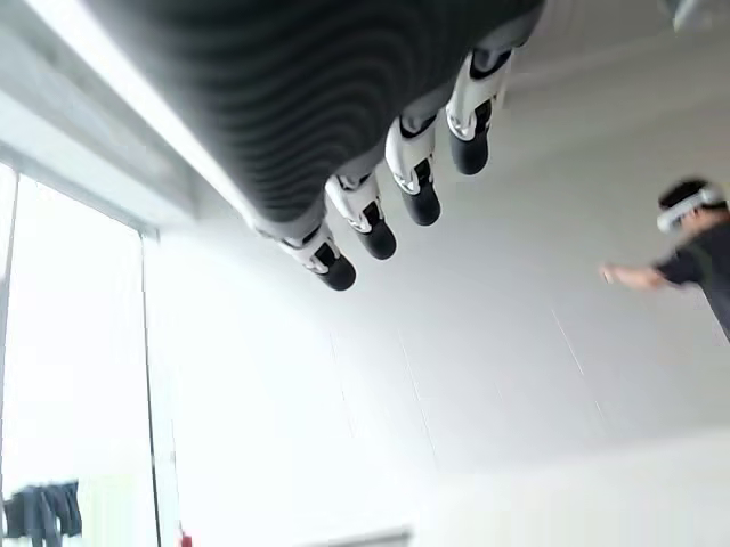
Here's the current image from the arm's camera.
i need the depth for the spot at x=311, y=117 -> 6.9 centimeters
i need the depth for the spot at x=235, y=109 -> 6.1 centimeters
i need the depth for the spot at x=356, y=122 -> 7.8 centimeters
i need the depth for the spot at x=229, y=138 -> 6.6 centimeters
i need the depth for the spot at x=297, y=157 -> 7.5 centimeters
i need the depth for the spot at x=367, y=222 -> 15.8 centimeters
